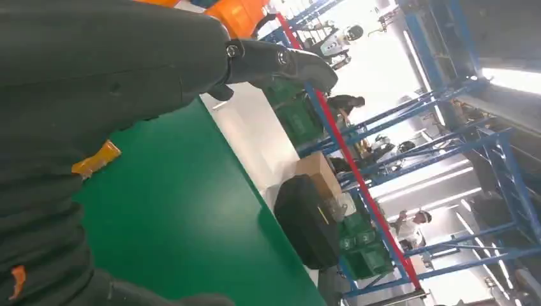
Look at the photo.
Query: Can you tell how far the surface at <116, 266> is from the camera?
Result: 320 mm
